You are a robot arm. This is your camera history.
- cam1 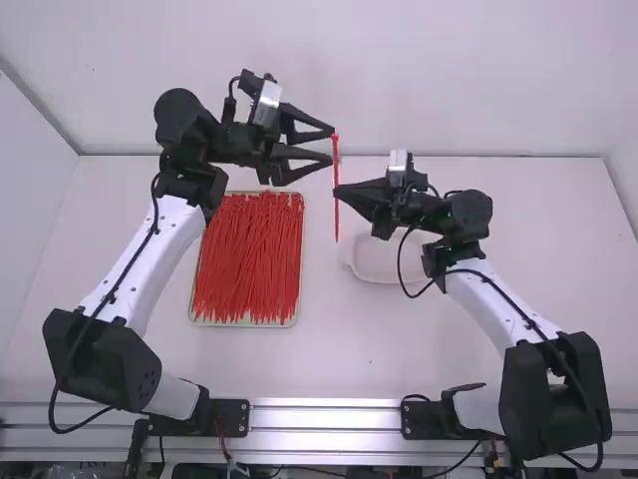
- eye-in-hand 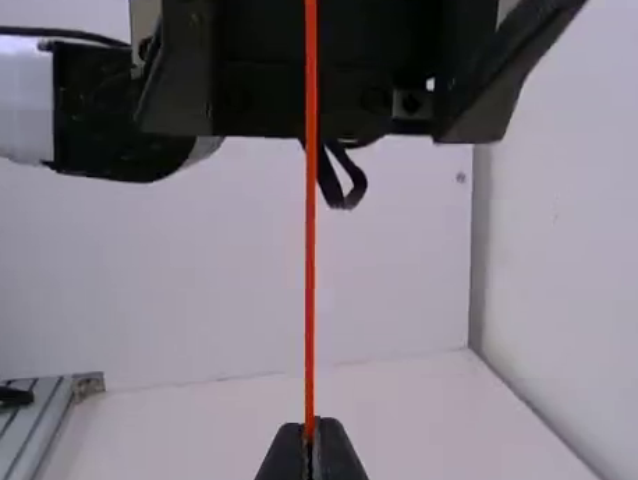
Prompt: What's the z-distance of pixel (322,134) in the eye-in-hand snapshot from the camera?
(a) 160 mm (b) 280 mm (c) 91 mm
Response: (a) 160 mm

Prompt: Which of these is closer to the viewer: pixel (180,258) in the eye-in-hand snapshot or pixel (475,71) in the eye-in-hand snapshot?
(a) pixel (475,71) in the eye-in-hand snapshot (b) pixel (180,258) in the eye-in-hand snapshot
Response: (a) pixel (475,71) in the eye-in-hand snapshot

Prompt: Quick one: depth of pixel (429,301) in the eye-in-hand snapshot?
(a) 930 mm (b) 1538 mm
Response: (a) 930 mm

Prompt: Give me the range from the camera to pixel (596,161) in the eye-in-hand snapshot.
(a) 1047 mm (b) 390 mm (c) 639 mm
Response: (c) 639 mm

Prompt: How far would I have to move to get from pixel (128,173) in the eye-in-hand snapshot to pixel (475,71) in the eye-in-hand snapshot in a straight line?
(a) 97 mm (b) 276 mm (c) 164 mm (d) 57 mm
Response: (c) 164 mm

